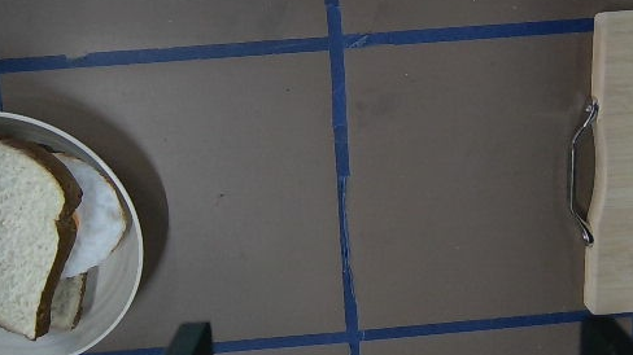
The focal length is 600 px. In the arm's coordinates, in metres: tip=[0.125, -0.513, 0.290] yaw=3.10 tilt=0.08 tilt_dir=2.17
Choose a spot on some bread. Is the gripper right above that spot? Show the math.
Bread: pixel (3, 202)
Going straight down, the gripper lands at: (346, 127)
Offset right in the picture ≈ -0.232 m
Offset up in the picture ≈ -0.038 m
Picture right, in the arm's axes = (cos(yaw), sin(yaw)) = (cos(3.10), sin(3.10)) = (-0.999, 0.042)
Picture up, in the arm's axes = (-sin(yaw), cos(yaw)) = (-0.042, -0.999)
Move = offset right · picture right + offset up · picture up = -0.232 · (-0.999, 0.042) + (-0.038) · (-0.042, -0.999) = (0.233, 0.028) m
Target = tip + move = (0.125, -0.513) + (0.233, 0.028) = (0.358, -0.485) m
Distance to move = √(0.233² + 0.028²) = 0.235 m
Lined up (within 0.02 m)? 0.235 ≥ 0.02, so no
